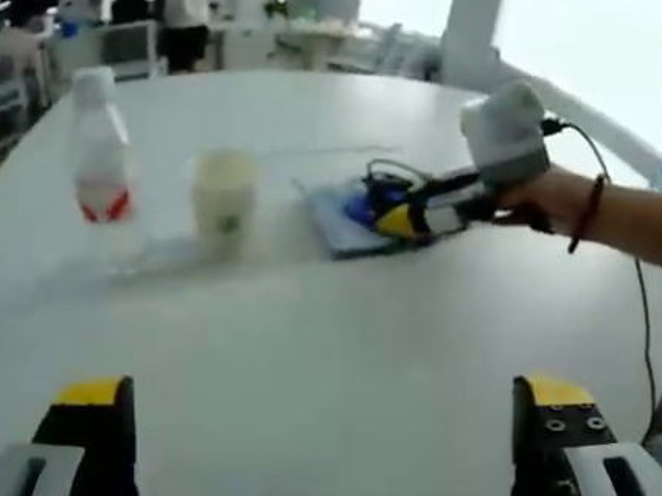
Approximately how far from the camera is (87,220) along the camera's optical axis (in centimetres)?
20.5

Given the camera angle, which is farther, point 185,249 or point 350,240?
point 350,240

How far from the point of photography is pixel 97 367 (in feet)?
0.605

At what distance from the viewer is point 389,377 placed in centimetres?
22.7

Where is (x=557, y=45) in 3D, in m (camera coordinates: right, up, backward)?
(1.750, 1.527, -1.719)

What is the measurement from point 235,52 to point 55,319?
118.15 inches

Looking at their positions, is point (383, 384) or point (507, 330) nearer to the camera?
point (383, 384)

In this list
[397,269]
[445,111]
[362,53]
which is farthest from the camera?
[362,53]

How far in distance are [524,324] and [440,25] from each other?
3464mm

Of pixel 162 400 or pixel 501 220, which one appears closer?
pixel 162 400

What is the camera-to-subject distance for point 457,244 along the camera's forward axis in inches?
14.34

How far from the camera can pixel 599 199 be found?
0.214 metres

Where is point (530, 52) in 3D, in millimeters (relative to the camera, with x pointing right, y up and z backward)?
(1628, 1562, -1950)

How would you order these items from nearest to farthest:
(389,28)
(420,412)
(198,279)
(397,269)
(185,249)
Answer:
1. (420,412)
2. (198,279)
3. (185,249)
4. (397,269)
5. (389,28)

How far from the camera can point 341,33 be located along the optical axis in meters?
2.754

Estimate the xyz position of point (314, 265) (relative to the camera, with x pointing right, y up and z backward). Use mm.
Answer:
(-15, -16, -305)

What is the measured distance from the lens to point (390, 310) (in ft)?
0.907

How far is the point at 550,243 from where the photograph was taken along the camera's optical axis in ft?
1.336

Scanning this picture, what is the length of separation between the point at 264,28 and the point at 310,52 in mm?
594

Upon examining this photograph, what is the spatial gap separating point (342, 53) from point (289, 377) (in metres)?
3.233

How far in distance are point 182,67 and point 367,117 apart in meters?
2.186

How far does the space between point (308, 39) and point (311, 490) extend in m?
3.535

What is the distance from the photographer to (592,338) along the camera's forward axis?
0.906ft
